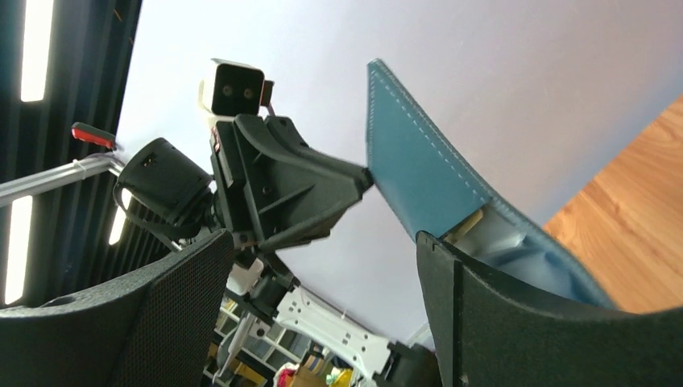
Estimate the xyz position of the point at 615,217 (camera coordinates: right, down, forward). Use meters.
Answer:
(0.395, 0.037, 0.488)

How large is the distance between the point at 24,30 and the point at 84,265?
242.7 centimetres

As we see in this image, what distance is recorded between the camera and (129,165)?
0.937ft

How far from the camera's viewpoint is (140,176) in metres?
0.289

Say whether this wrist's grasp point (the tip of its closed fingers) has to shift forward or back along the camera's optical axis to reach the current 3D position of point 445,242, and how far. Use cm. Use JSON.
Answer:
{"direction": "back", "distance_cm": 2.4}

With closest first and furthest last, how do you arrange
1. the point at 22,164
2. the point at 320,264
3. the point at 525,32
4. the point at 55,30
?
1. the point at 525,32
2. the point at 320,264
3. the point at 55,30
4. the point at 22,164

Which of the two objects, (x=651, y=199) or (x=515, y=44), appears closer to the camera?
(x=651, y=199)

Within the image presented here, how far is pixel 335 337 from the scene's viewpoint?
0.526 metres

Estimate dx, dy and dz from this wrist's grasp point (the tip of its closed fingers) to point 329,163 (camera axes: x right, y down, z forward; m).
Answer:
(0.001, -0.037, 0.066)

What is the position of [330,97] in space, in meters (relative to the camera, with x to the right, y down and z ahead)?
(-0.015, -0.191, 0.708)

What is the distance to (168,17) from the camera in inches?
29.08

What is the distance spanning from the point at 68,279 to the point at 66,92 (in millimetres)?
2006

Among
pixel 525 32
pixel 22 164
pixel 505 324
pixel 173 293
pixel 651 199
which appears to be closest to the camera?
pixel 505 324

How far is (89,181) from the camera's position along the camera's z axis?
2.884 m

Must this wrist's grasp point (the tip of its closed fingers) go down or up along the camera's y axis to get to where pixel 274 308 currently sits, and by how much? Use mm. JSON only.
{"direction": "down", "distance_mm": 175}

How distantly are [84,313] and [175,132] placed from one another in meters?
0.863

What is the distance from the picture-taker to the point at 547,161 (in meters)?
0.628

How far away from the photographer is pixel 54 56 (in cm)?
187.8

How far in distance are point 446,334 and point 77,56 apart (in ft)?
8.558

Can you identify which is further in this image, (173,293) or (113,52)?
(113,52)

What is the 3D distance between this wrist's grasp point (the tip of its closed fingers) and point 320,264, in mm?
727

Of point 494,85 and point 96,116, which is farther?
point 96,116

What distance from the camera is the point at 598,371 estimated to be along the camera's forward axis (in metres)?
0.050

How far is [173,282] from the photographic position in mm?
95

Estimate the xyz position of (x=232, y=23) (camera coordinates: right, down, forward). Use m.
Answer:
(-0.218, -0.345, 0.707)

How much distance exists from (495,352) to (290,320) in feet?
1.681

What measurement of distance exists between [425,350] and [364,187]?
408 mm
